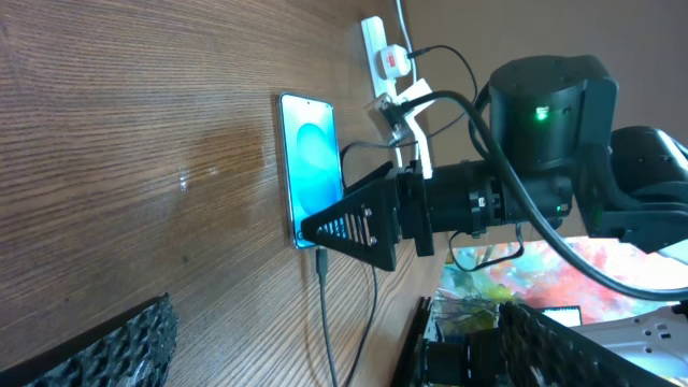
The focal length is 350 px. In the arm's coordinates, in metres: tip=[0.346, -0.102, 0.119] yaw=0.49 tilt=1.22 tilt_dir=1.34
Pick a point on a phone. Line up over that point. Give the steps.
Phone: at (306, 113)
Where the gripper would land: (76, 311)
Offset right in the image: about 0.170 m
Offset up in the image: about 0.198 m
Image right, in the arm's axes = (cos(yaw), sin(yaw)) = (cos(0.49), sin(0.49)) = (0.882, 0.471)
Image up, in the arm's axes = (-sin(yaw), cos(yaw)) = (-0.471, 0.882)
Move = offset right * image right + offset up * image up = 0.170 * (0.882, 0.471) + 0.198 * (-0.471, 0.882) = (0.057, 0.255) m
New position = tip + move = (0.346, -0.102) + (0.057, 0.255) = (0.403, 0.153) m
Length of the move = sqrt(0.057^2 + 0.255^2) = 0.261 m
Lined up before moving (within 0.02 m)? 0.261 >= 0.02, so no
